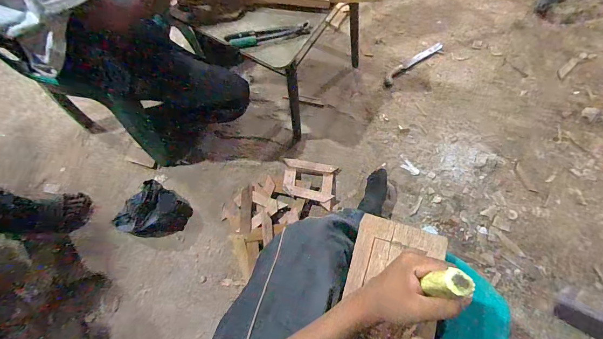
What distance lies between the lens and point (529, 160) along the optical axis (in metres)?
1.165

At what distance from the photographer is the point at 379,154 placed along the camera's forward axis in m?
1.188

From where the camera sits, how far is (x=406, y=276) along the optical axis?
13.65 inches

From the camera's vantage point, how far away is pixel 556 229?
40.03 inches

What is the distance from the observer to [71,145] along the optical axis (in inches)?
50.40

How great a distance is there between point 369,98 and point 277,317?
3.236ft

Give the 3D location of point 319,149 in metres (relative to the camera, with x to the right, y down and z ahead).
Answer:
(0.069, -0.075, 1.190)

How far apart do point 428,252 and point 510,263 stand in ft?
2.267

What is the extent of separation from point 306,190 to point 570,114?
1.088 metres

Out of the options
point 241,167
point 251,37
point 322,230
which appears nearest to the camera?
point 322,230

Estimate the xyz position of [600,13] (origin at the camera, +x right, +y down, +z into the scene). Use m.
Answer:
(1.375, -0.714, 1.465)

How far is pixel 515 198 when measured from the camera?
1.072 meters

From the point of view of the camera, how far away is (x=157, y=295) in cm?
103.7

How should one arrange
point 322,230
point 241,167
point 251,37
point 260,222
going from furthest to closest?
1. point 241,167
2. point 260,222
3. point 251,37
4. point 322,230

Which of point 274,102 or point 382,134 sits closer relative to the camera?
point 382,134

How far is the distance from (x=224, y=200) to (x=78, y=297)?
524 millimetres

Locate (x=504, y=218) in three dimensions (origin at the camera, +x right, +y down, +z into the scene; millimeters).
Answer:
(684, 166, 1058)

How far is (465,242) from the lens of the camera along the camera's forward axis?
3.436 ft

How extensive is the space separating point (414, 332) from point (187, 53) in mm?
1065

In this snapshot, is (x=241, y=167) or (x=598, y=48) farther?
(x=598, y=48)

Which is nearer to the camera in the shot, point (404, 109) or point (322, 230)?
point (322, 230)

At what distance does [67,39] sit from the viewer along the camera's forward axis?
77.6cm

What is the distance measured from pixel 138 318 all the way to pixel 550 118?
5.426 feet
